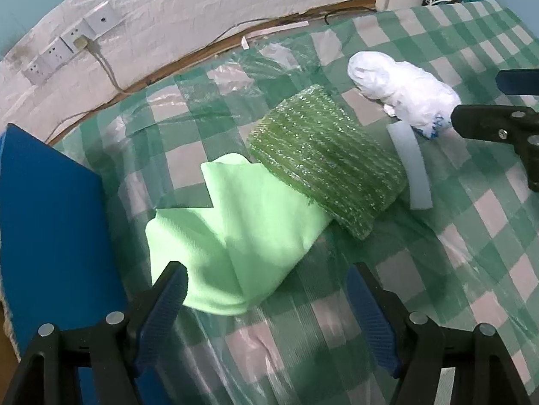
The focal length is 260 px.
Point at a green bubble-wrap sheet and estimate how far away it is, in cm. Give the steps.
Position in the image: (308, 142)
Endpoints: (273, 108), (385, 209)
Size in the image = sqrt((385 - 273)**2 + (209 - 108)**2) = 151 px
Actual size ~ 10.5 cm
Depth = focal length * actual size / size in the image = 260 * 10.5 / 151 = 18.1 cm
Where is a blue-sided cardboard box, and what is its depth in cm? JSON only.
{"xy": [52, 281], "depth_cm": 10.8}
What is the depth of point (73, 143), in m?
0.22
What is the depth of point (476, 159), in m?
0.18
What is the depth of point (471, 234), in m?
0.16
